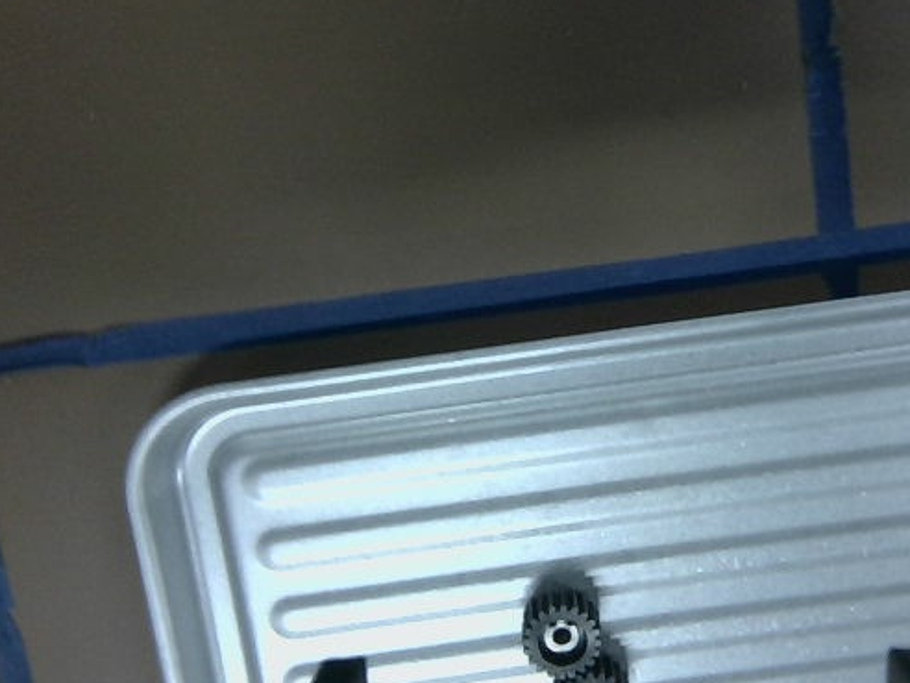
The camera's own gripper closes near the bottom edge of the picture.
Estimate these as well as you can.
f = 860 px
the gear at (561, 628) left/right of gripper ... Left
